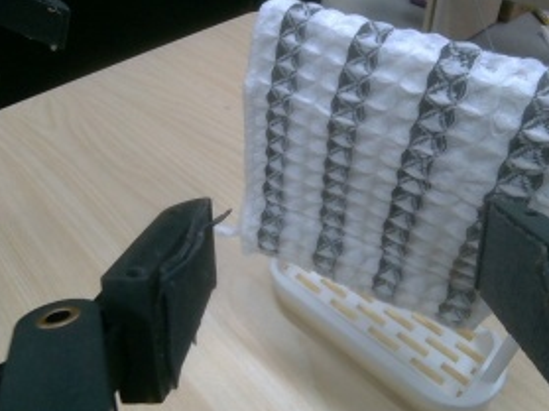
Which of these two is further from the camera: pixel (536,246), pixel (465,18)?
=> Pixel (465,18) is the farther one.
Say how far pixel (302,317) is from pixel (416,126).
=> Just about 6.9 inches.
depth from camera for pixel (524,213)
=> It's about 3.4 inches away.
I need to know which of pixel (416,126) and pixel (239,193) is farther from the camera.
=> It would be pixel (239,193).
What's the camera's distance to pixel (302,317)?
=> Looks like 11.4 inches.
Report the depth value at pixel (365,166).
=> The camera is 6.9 inches from pixel (365,166).
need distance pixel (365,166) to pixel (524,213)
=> That's roughly 3.7 inches.
